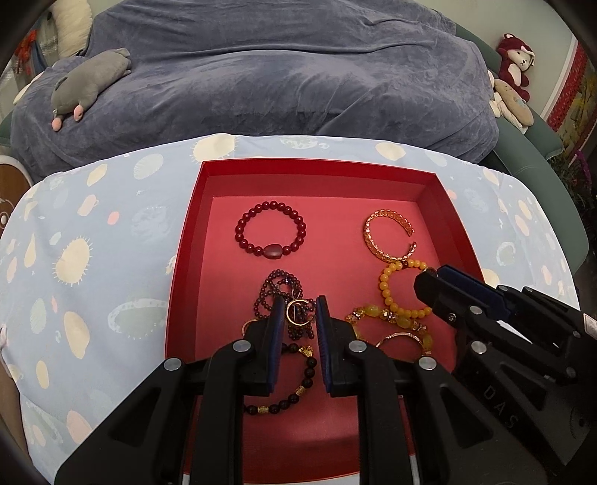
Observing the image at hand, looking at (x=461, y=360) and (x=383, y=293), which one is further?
(x=383, y=293)

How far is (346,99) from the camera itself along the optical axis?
606 mm

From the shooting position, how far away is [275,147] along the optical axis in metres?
0.278

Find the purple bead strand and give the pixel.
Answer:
(281, 289)

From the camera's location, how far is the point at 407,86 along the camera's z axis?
0.638 m

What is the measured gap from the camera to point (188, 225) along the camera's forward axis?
157mm

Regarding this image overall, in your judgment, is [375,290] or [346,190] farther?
[346,190]

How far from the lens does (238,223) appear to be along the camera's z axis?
8.16 inches

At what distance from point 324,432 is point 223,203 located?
225mm

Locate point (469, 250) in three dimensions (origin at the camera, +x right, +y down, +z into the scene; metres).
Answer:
(0.155, 0.008, 0.167)

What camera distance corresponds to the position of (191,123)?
0.572 metres

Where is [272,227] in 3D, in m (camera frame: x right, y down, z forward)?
(-0.025, -0.014, 0.214)

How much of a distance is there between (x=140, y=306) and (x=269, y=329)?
0.479 feet

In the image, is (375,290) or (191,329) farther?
(375,290)

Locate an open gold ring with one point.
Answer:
[299, 312]

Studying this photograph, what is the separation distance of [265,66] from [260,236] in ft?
2.212

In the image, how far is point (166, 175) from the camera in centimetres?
23.9

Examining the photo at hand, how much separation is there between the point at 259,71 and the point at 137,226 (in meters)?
0.626

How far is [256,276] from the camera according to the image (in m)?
0.187
